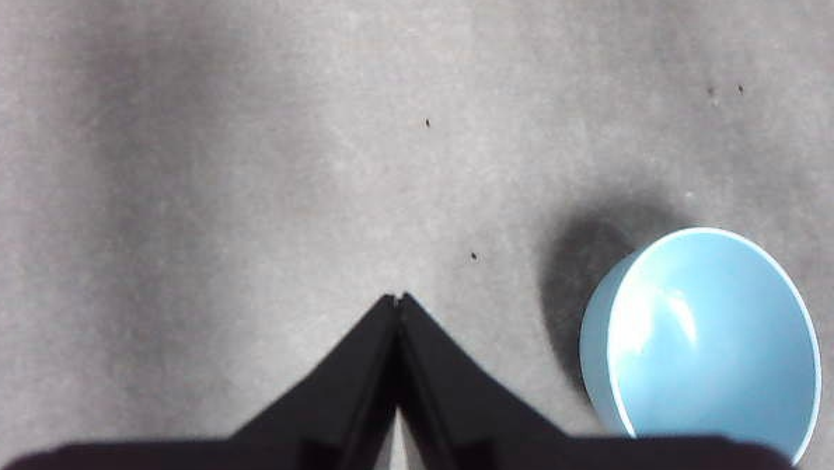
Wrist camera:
<question>Distance of the blue bowl located at column 698, row 343 from the lens?</question>
<answer>345 millimeters</answer>
<question>In the tool frame, what is the left/right and up/down move toward the blue bowl located at column 698, row 343?</question>
<answer>163 millimeters to the right / 128 millimeters down</answer>
